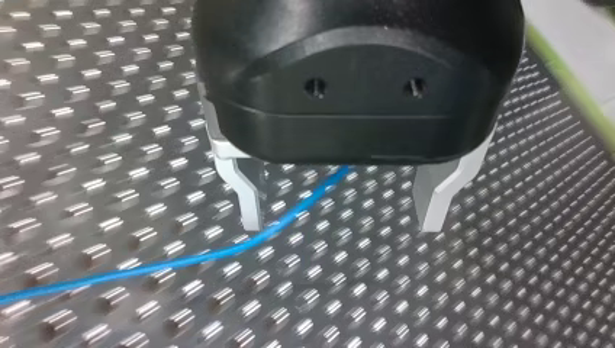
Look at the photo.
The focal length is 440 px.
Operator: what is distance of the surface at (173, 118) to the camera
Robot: It's 23.2 cm away.
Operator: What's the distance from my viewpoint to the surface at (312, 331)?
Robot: Maybe 21.3 cm.
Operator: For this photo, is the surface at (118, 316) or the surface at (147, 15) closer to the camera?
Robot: The surface at (118, 316), it seems.
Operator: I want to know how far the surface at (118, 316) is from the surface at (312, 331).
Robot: Approximately 8.8 cm.
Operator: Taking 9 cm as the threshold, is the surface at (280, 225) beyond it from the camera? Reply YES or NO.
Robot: YES.
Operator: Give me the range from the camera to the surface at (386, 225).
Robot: The depth is 27.0 cm.
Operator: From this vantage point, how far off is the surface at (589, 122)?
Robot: I'd say 52.0 cm.
